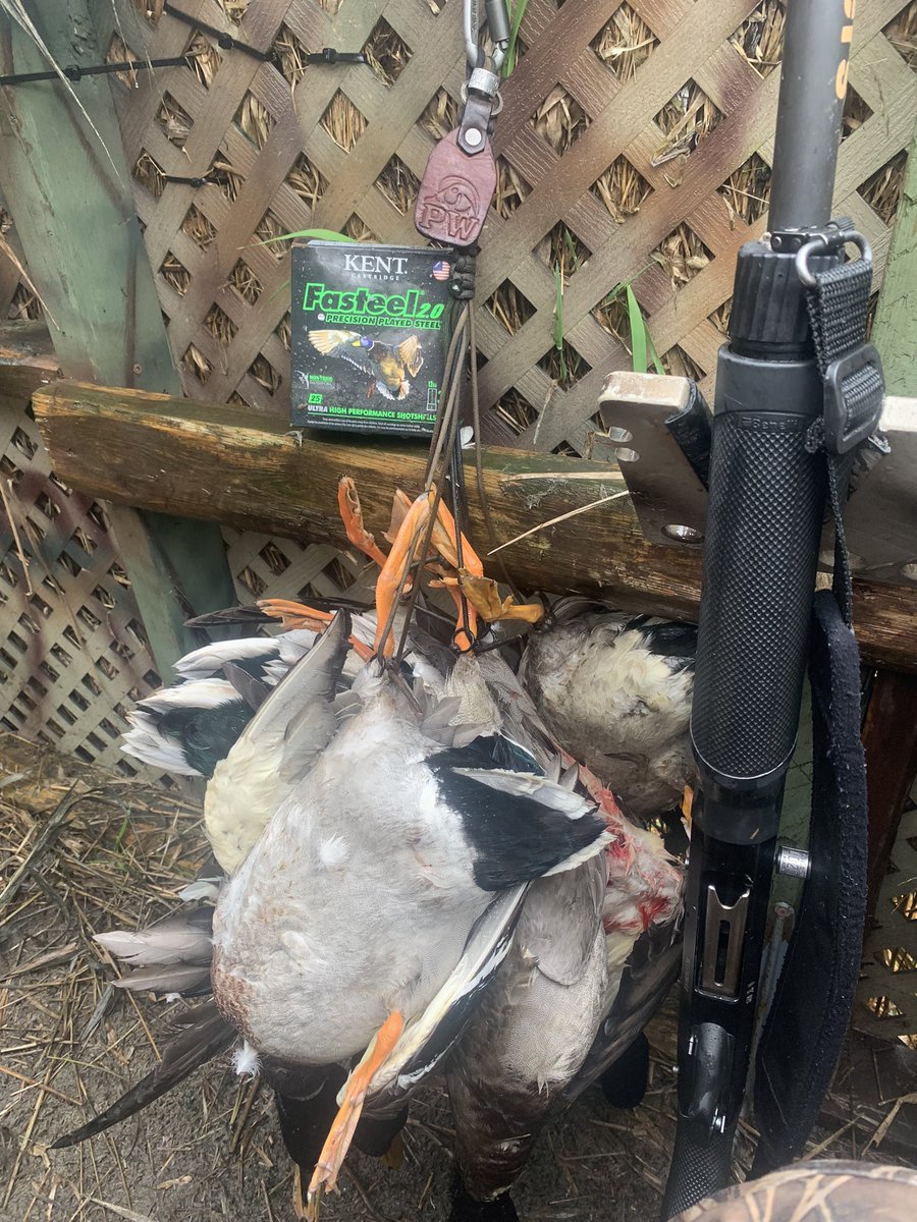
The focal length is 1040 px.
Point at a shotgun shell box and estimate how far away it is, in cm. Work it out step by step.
Location: (368, 337)
Endpoints: (366, 430), (368, 244)
Size in the image = √((368 - 366)² + (430 - 244)²) = 186 px
Physical size ≈ 11.2 cm
Depth = focal length · physical size / size in the image = 1040 · 11.2 / 186 = 62.6 cm
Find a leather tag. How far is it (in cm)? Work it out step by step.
Location: (454, 191)
Endpoints: (444, 240), (456, 128)
Size in the image = √((456 - 444)² + (240 - 128)²) = 113 px
Physical size ≈ 5.9 cm
Depth = focal length · physical size / size in the image = 1040 · 5.9 / 113 = 54.3 cm
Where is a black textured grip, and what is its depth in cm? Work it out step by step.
Location: (757, 585)
Endpoints: (742, 775), (764, 372)
Size in the image = √((764 - 742)² + (775 - 372)²) = 404 px
Physical size ≈ 15.7 cm
Depth = focal length · physical size / size in the image = 1040 · 15.7 / 404 = 40.4 cm
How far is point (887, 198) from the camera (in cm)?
54.1
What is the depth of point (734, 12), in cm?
53.4
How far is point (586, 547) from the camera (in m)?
0.614
